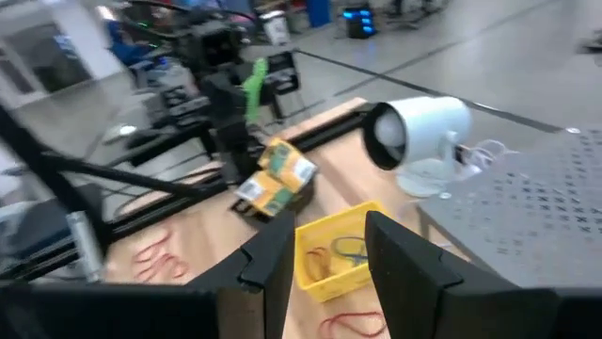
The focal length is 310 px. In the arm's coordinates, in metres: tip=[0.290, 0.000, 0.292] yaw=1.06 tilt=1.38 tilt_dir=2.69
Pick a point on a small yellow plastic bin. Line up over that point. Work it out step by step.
Small yellow plastic bin: pixel (341, 225)
Spot straight below the gripper: below the picture
Gap right in the picture ≈ -0.024 m
Gap up in the picture ≈ 0.288 m
Picture right, in the arm's axes = (cos(yaw), sin(yaw)) = (cos(1.06), sin(1.06)) = (0.489, 0.872)
Picture up, in the arm's axes = (-sin(yaw), cos(yaw)) = (-0.872, 0.489)
Move = gap right × picture right + gap up × picture up = -0.024 × (0.489, 0.872) + 0.288 × (-0.872, 0.489) = (-0.263, 0.120) m
Goal = tip + move = (0.290, 0.000) + (-0.263, 0.120) = (0.027, 0.120) m
Length of the move = √((-0.263)² + 0.120²) = 0.289 m
Lined up before the move (within 0.02 m)? 0.289 ≥ 0.02, so no
